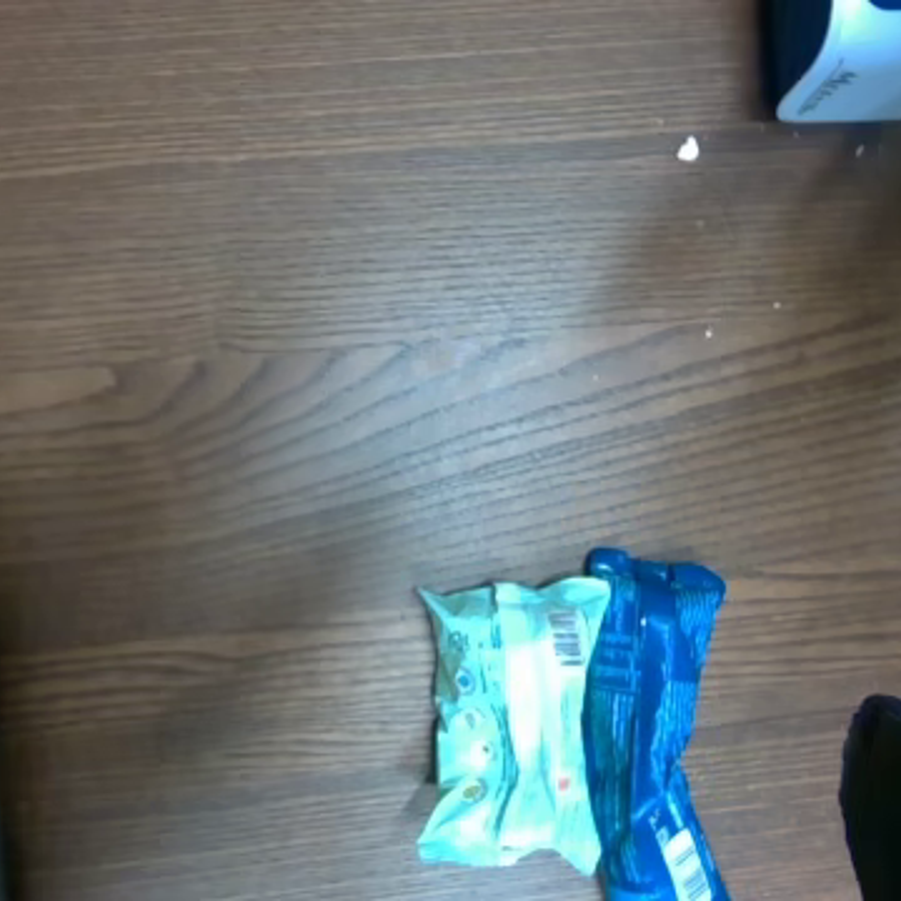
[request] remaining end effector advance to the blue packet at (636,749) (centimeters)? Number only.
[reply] 18.7
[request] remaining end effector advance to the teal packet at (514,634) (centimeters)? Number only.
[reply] 21.2
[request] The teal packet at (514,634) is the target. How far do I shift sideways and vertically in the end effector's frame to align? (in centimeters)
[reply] 4.8 to the right / 15.4 down
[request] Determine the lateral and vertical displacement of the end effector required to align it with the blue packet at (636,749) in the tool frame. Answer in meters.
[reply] 0.100 to the right / 0.196 down
